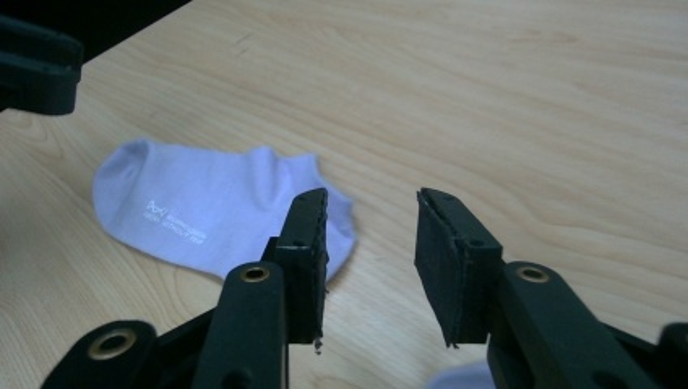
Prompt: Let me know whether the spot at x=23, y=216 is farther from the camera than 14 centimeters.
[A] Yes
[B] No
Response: [A] Yes

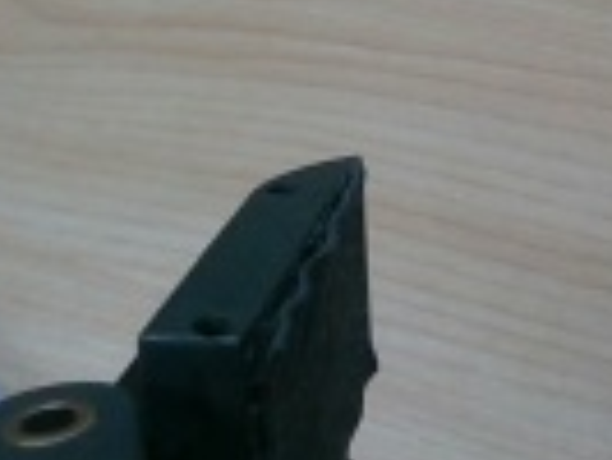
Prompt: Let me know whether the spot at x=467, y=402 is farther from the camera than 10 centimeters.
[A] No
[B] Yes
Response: [B] Yes

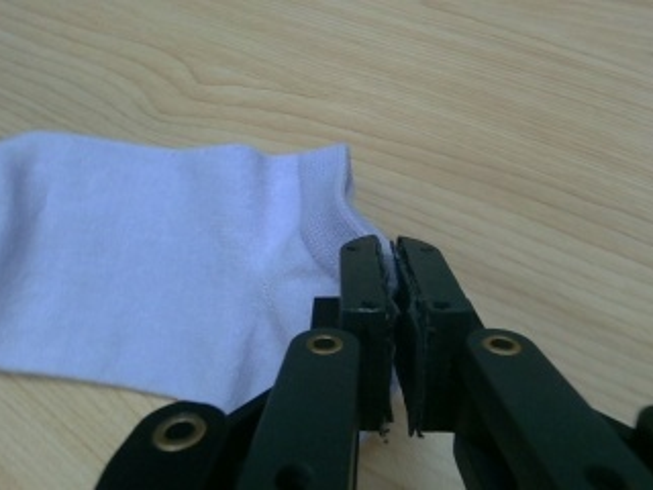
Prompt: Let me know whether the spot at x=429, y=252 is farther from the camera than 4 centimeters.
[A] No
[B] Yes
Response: [B] Yes

